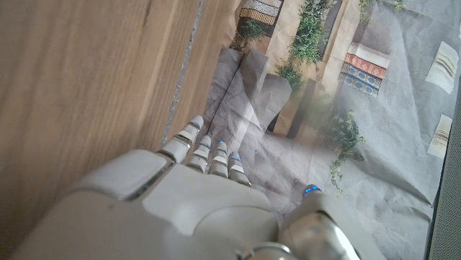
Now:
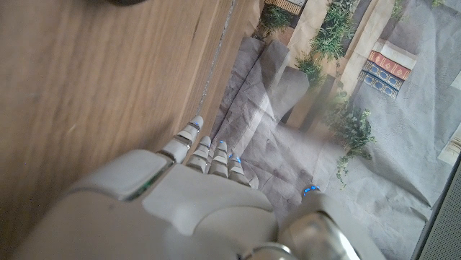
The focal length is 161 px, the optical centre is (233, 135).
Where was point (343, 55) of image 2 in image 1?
[321, 60]
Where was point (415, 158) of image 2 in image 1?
[406, 155]
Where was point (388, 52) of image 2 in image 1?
[362, 53]
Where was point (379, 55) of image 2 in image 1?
[354, 57]
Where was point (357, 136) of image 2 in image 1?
[346, 138]
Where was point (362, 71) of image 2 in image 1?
[341, 73]
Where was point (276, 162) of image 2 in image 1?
[267, 174]
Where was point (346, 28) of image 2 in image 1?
[320, 34]
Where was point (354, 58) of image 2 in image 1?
[331, 61]
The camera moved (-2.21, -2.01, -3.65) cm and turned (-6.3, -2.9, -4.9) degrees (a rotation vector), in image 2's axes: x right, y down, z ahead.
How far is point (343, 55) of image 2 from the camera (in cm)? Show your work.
Match in image 1: (321, 60)
Lens distortion: small, but non-square pixels can throw off triangulation
Depth: about 52.9 cm
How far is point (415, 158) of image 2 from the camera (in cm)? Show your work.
Match in image 1: (406, 155)
Lens distortion: small
With the camera's turn undone = (406, 155) rotated by (6.3, 2.9, 4.9) degrees = (420, 154)
Shift in x = 420 - 415 = 5 px, too small to triangulate
Depth: about 55.1 cm
